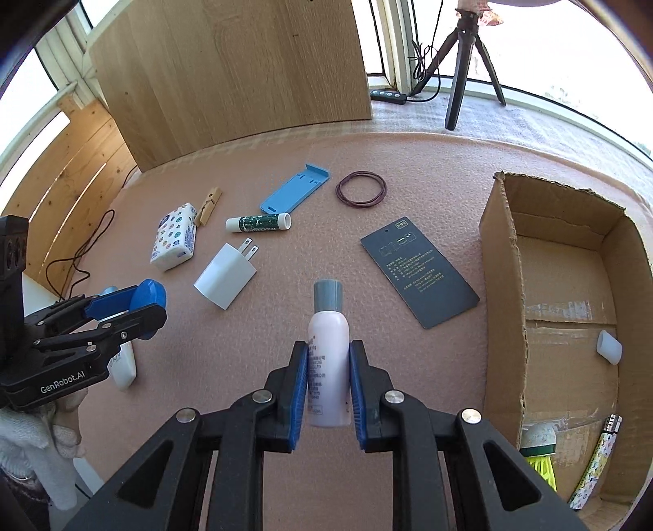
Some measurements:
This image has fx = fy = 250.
Question: Which would a tape measure from the camera show a smaller reading for, the small pink bottle at column 329, row 347 or the green-labelled tube at column 259, row 223?
Answer: The small pink bottle.

Question: Which fits the blank to make this true, closer to or farther from: 'the small pink bottle at column 329, row 347 is ___ the camera than the clothespin at column 208, row 206'?
Answer: Closer to.

Question: To set a cup down right next to the open cardboard box at column 502, row 262, which side of the image should it go on, left or right?
Answer: Right.

Question: If the photo is rotated 180 degrees, on which side of the small pink bottle at column 329, row 347 does the clothespin at column 208, row 206 appear, right or left?
Answer: Right.

Question: With the camera looking straight north, which compass direction, west or east, leads from the tissue pack at column 174, row 237 toward the dark card at column 418, row 272?
Answer: East.

Question: Which side of the image, right or left, is farther from the open cardboard box at column 502, row 262?
Answer: Left.

